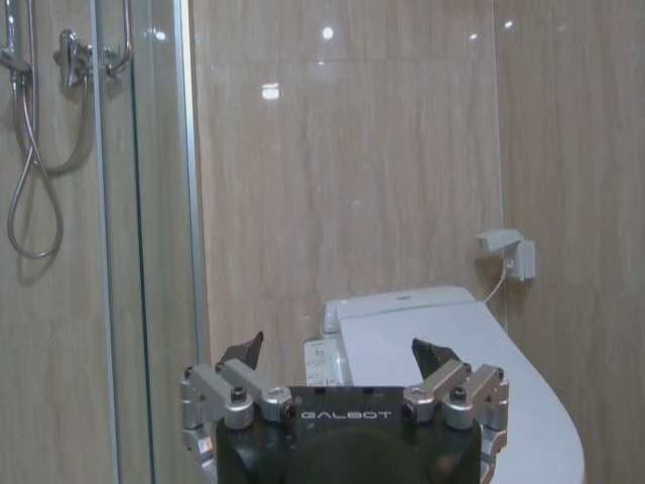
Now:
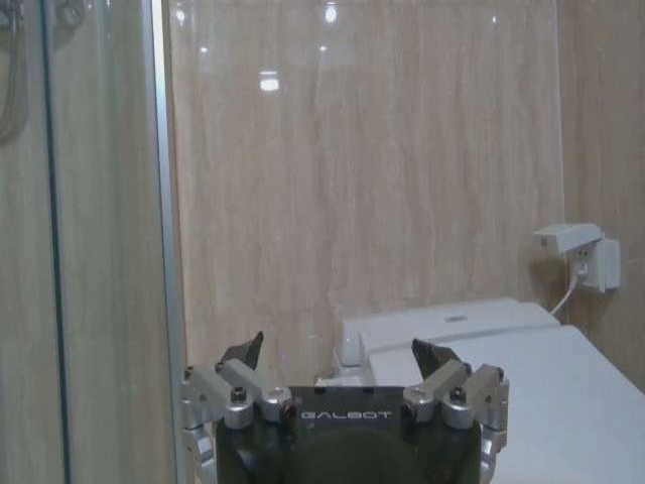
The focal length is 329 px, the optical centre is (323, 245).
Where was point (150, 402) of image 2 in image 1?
[183, 362]
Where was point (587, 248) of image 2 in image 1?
[511, 248]
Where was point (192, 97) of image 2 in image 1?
[213, 132]
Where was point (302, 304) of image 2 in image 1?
[297, 290]
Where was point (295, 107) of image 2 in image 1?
[291, 139]
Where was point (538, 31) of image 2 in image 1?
[481, 78]
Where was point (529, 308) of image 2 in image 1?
[459, 290]
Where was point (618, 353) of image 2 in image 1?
[535, 327]
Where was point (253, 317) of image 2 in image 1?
[259, 301]
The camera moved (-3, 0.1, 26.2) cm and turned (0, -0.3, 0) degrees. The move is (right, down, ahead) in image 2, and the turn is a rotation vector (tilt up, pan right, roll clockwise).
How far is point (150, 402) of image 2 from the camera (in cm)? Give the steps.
Match in image 1: (183, 362)
Lens distortion: small, but non-square pixels can throw off triangulation
Depth ≈ 74.0 cm
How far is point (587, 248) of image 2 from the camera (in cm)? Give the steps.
Match in image 1: (511, 248)
Lens distortion: small
Corrected for the turn = (511, 248) rotated by (0, 0.3, 0) degrees = (513, 248)
Disparity in x = 513 − 587 = -74 px
Pixels from centre = 513 − 323 = 190 px
Depth = (focal length × move right − pixels from centre × move ahead) / disparity = (329 × (-3) − 190 × 26.2) / (-74) = (-987 − 4978) / (-74) = -5965 / (-74) = 80.6 cm
